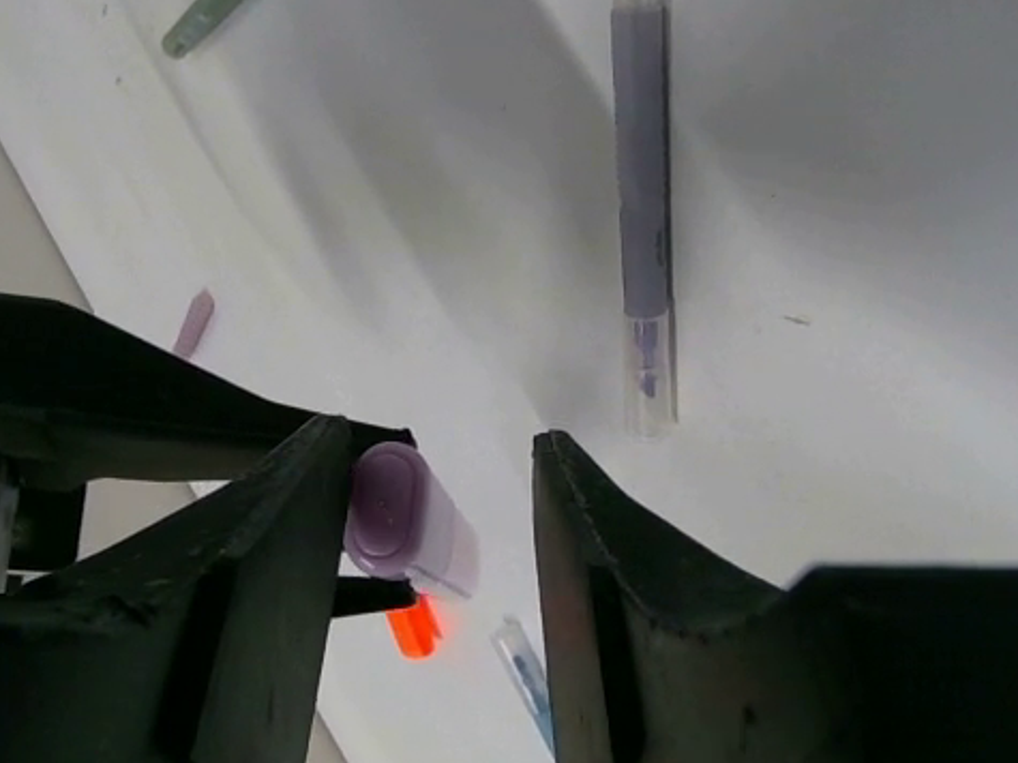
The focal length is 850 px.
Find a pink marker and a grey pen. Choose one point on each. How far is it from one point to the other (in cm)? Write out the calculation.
Pink marker: at (408, 530), depth: about 14.6 cm
Grey pen: at (639, 1), depth: about 18.3 cm
Gap in the image plane: about 11.8 cm
Depth gap = 18.3 - 14.6 = 3.7 cm
Straight-line distance = sqrt(gap in the image plane^2 + depth gap^2) = sqrt(11.8^2 + 3.7^2) = 12.4 cm
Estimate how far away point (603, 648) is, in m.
0.06
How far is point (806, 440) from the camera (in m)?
0.21
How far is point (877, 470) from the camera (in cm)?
19.4
